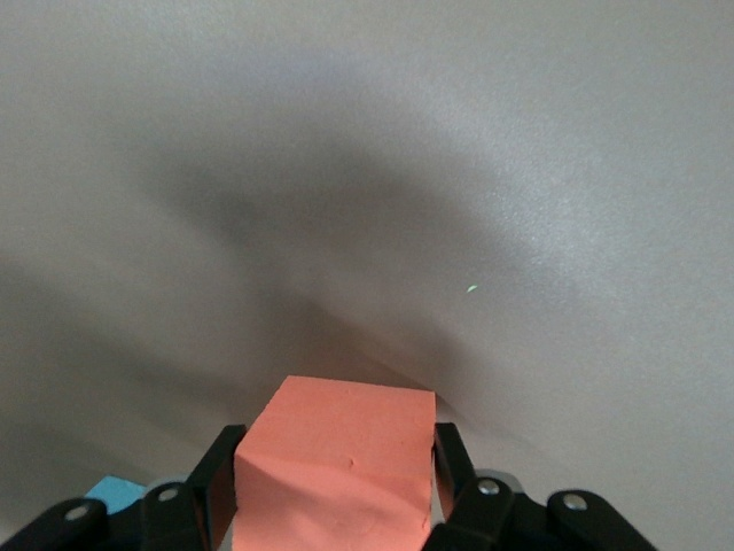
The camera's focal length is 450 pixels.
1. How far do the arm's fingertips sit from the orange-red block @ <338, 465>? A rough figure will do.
37 mm
